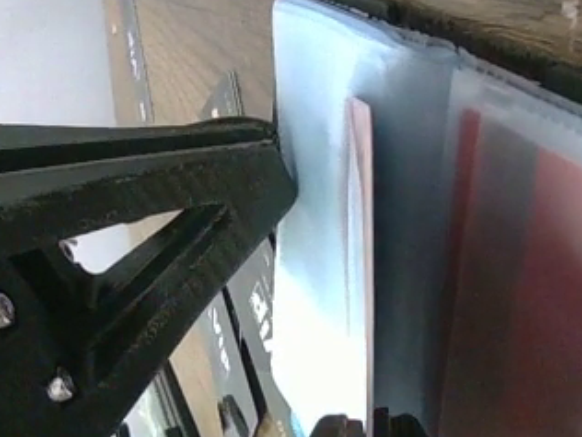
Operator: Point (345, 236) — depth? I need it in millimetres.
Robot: 137 millimeters
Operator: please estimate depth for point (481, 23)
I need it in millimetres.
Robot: 100 millimeters
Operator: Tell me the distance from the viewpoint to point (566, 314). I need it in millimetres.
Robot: 83 millimeters
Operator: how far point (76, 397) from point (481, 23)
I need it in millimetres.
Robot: 111 millimeters
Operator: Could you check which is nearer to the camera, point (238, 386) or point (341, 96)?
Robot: point (341, 96)
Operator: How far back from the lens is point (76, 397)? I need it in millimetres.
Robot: 154 millimeters
